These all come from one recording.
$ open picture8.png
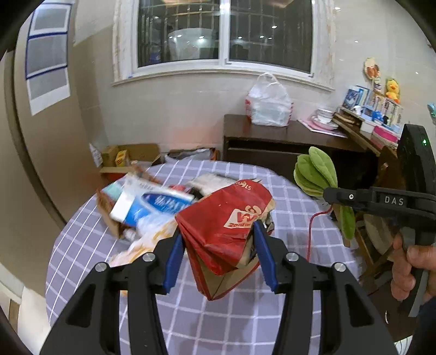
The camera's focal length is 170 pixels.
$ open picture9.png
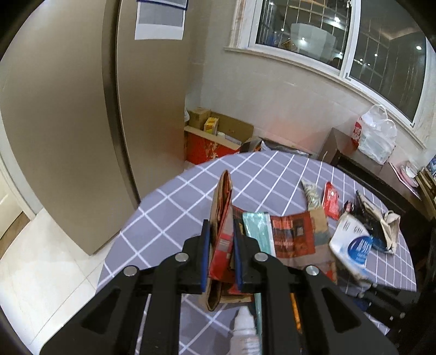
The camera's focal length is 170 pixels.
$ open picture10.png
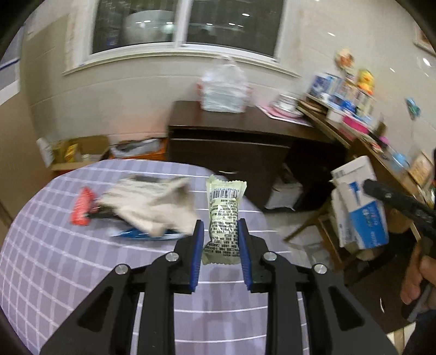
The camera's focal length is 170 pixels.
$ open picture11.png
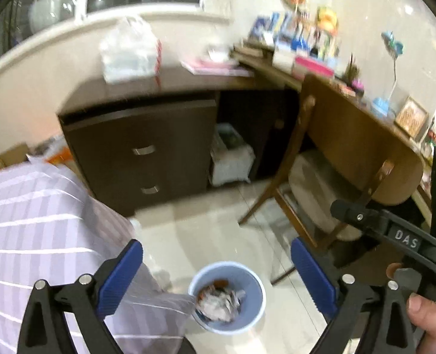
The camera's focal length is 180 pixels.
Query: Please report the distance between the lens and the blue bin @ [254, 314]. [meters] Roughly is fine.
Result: 0.47 m
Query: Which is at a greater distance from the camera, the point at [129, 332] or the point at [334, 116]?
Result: the point at [334, 116]
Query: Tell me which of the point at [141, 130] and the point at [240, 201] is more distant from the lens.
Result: the point at [240, 201]
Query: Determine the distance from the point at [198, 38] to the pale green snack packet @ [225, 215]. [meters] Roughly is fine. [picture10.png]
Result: 1.12 m
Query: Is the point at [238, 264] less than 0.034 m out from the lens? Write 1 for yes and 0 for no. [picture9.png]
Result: 0
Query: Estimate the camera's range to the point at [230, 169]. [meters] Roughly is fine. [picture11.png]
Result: 1.00 m
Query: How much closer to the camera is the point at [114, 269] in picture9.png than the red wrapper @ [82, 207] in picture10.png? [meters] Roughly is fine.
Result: 0.07 m
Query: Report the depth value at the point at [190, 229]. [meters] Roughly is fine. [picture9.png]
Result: 0.18 m
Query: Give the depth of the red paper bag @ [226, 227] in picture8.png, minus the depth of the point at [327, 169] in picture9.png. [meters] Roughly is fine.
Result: -0.20 m
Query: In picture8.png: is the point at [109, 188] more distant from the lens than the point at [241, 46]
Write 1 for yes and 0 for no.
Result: 0
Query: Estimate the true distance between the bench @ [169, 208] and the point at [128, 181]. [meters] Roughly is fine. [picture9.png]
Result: 0.73 m
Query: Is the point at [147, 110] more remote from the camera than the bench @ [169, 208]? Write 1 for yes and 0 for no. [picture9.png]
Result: 1
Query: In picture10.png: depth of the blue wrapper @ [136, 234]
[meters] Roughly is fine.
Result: 0.19 m
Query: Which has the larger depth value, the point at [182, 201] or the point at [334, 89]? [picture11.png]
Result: the point at [182, 201]
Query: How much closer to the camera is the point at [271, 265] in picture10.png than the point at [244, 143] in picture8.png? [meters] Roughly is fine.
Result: 0.70 m
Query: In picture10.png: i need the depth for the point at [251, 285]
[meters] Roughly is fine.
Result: 0.06 m
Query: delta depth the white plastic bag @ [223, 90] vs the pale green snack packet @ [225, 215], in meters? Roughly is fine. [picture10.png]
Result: 0.60 m
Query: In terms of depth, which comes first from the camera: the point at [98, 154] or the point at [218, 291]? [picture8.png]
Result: the point at [218, 291]
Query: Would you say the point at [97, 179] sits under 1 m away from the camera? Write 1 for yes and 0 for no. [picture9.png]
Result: 1
